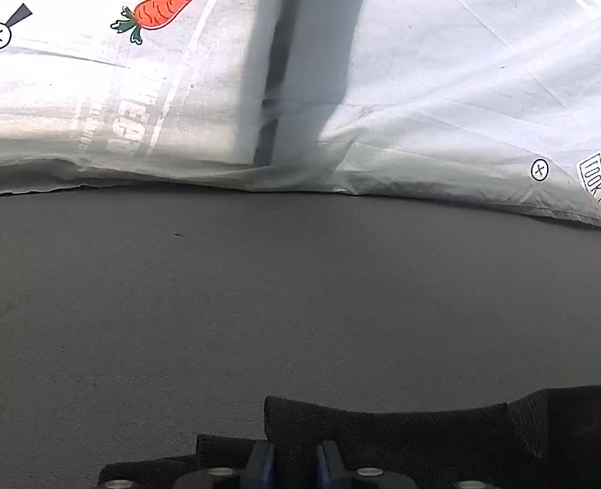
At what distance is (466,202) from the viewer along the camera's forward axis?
0.466 meters

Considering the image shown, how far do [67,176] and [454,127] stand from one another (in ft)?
1.189

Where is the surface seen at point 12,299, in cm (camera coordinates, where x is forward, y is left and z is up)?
(24.2, 17.2, -2.5)

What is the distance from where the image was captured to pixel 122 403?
7.77 inches

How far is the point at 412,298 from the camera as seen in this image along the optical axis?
309 mm

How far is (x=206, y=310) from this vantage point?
263 millimetres

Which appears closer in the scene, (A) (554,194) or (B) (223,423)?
(B) (223,423)

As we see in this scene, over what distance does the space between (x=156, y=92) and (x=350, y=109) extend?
6.51 inches

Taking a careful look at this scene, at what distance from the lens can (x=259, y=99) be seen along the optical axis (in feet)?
1.245

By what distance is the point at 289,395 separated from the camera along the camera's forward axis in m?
0.221

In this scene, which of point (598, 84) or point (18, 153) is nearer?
point (18, 153)

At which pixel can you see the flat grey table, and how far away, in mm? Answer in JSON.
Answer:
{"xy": [108, 324], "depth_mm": 240}

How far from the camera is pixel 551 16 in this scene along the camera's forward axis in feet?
1.210

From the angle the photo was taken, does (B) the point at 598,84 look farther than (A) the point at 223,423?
Yes

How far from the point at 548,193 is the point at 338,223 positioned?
0.297 metres

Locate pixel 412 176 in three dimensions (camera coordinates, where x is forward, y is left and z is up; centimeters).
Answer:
(45.1, -10.9, 6.9)

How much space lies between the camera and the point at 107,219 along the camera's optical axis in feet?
1.079

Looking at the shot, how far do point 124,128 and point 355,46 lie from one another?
20.5cm

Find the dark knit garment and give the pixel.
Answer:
[460,450]
